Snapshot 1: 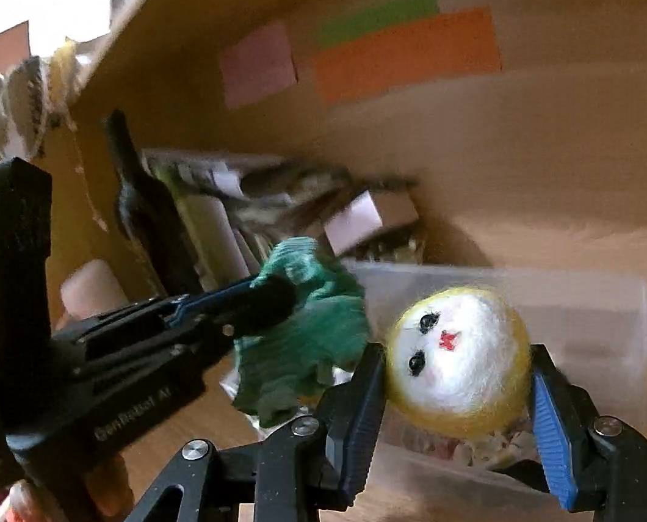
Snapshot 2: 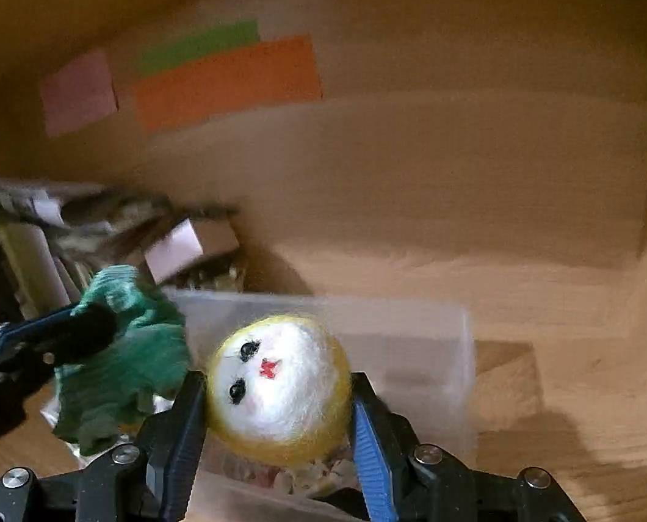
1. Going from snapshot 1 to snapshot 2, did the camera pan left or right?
Right.
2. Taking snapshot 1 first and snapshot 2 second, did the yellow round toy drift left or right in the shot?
Left.
